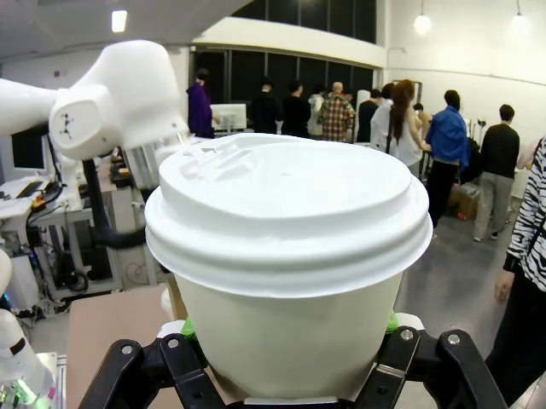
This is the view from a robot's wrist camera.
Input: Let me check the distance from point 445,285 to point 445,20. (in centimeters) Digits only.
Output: 611.1
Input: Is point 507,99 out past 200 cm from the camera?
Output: Yep.
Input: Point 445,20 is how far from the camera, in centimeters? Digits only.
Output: 519.6
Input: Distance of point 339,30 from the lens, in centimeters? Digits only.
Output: 659.2
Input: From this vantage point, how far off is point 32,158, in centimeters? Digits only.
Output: 224.3
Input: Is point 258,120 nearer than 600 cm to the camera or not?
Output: Yep.
